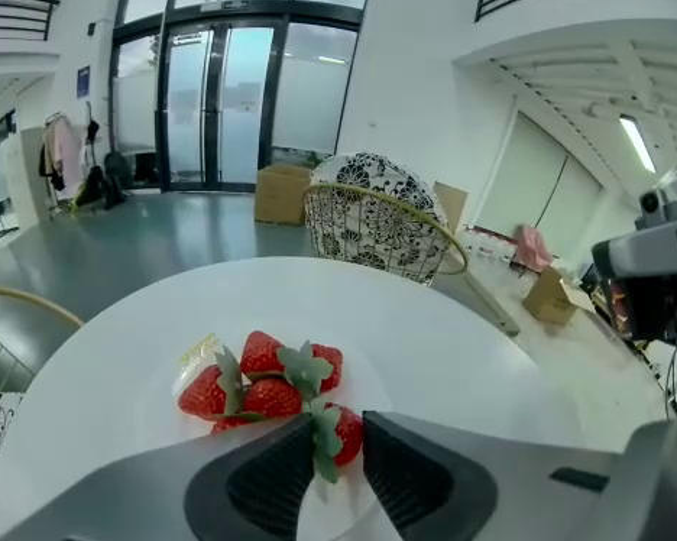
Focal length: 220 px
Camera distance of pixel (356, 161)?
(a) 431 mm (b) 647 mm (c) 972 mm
a

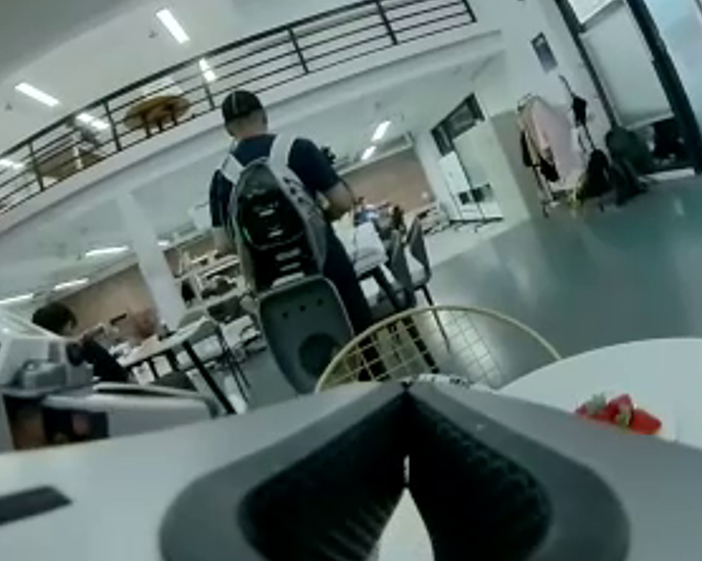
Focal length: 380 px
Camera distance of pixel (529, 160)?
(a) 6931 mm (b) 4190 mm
b

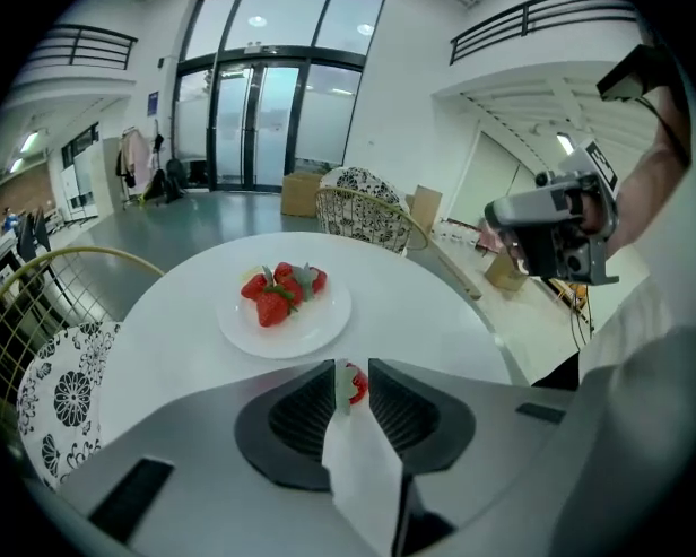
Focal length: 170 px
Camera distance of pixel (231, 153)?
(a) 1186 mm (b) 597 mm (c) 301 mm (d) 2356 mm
d

